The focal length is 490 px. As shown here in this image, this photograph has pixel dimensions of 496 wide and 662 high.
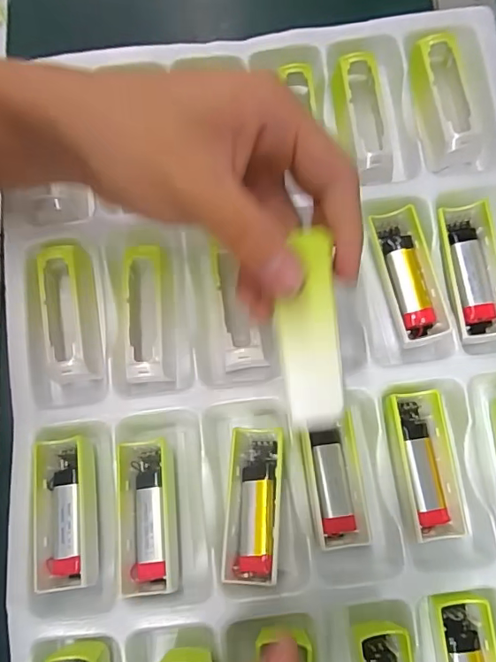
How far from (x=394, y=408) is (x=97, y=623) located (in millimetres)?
192

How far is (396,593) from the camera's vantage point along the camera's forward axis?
0.776 feet

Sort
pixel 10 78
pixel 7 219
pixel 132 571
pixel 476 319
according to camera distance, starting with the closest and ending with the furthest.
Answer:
pixel 10 78, pixel 132 571, pixel 476 319, pixel 7 219

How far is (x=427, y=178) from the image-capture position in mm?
307

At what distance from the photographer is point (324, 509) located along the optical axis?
25.4cm

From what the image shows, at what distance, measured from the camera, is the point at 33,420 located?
28.2cm

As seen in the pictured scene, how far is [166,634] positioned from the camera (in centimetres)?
25.0

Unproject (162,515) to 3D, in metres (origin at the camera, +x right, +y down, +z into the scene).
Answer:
(-0.046, 0.099, 0.255)

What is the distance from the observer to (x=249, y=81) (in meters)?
0.198

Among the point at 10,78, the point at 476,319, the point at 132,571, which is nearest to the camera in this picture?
the point at 10,78

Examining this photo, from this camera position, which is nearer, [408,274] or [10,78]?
[10,78]

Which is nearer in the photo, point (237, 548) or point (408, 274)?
point (237, 548)

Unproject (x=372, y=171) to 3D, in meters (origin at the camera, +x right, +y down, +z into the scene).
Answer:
(0.075, -0.094, 0.309)

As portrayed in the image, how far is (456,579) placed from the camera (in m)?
0.238

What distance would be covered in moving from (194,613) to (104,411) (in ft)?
0.393

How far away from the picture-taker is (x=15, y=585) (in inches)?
9.74

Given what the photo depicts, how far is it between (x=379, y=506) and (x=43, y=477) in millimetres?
189

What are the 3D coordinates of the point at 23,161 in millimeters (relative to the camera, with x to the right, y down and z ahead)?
(-104, -77, 244)

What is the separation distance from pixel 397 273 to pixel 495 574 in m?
0.173

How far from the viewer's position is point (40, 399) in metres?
0.283

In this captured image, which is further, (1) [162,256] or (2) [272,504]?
(1) [162,256]

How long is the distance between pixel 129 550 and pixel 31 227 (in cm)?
20.0

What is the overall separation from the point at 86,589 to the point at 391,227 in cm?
26.8
